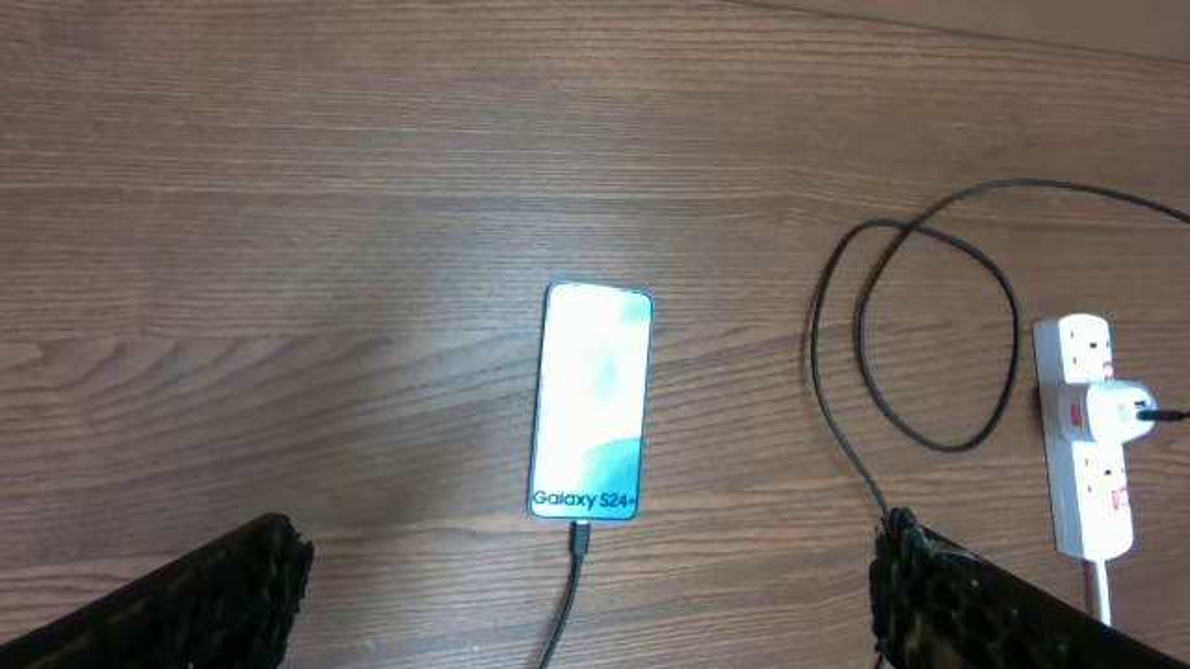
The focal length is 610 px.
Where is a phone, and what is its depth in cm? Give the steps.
Location: (594, 402)
Opposite edges: (582, 518), (601, 287)
Span in pixels = sqrt((601 - 582)**2 + (518 - 287)**2) = 232 px
True span ~ 15.7 cm
Distance = focal length * true span / span in pixels = 610 * 15.7 / 232 = 41.3 cm
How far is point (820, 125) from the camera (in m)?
0.49
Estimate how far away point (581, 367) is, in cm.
41.2
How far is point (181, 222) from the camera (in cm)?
36.0
